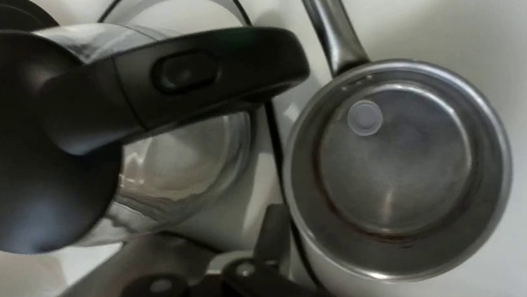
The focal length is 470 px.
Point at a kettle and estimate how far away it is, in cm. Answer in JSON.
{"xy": [44, 94], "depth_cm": 21.9}
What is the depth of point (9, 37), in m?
0.233
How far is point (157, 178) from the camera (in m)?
0.276
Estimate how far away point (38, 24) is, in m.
0.406
